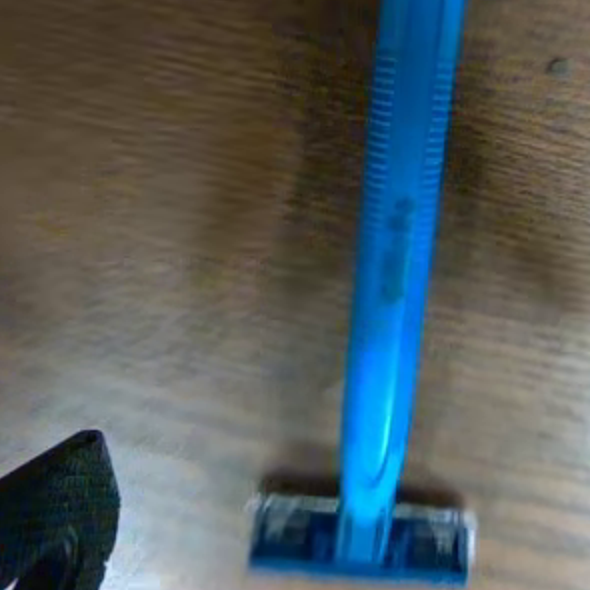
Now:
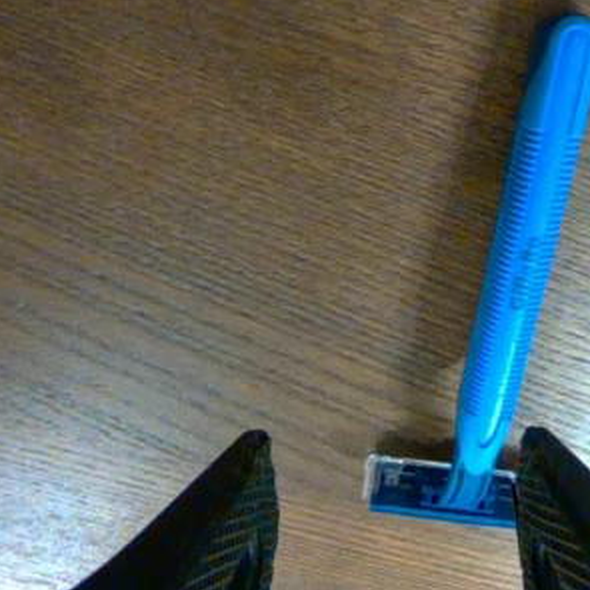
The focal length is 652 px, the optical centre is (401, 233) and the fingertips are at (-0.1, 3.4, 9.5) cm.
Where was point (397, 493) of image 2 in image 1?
[279, 551]
